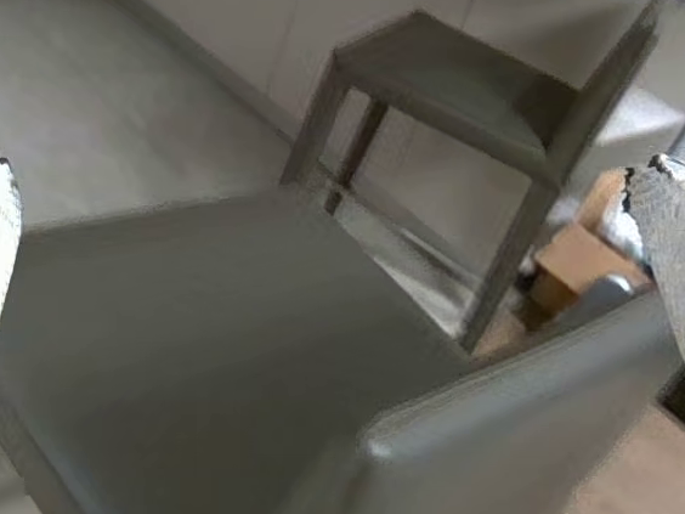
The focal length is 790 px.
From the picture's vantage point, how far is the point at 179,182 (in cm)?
185.9

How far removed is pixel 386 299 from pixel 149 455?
1.003 ft

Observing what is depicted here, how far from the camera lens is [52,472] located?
474mm

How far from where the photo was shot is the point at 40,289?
0.590 m

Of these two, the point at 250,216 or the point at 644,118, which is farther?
the point at 644,118

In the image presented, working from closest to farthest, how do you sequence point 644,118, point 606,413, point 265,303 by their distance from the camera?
point 606,413, point 265,303, point 644,118

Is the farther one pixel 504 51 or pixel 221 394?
pixel 504 51

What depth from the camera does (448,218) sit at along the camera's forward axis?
5.914ft

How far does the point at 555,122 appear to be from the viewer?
1280 millimetres

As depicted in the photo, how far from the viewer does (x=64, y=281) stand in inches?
23.73

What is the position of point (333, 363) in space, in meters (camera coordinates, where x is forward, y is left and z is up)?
(0.642, 0.010, -0.085)

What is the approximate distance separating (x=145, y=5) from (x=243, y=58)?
482 millimetres

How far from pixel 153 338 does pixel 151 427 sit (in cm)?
8.3

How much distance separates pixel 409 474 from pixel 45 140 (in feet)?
5.552

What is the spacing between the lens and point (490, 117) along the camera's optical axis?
121.9cm

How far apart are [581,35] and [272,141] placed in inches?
36.67

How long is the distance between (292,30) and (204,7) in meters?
0.358

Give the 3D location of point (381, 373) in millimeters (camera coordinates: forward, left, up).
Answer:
(657, -30, -95)

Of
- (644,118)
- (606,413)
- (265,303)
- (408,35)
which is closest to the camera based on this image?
(606,413)

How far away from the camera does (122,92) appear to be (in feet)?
6.868

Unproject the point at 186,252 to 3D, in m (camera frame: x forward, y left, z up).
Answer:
(0.689, 0.139, 0.004)

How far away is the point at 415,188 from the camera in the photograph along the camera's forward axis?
6.060 ft
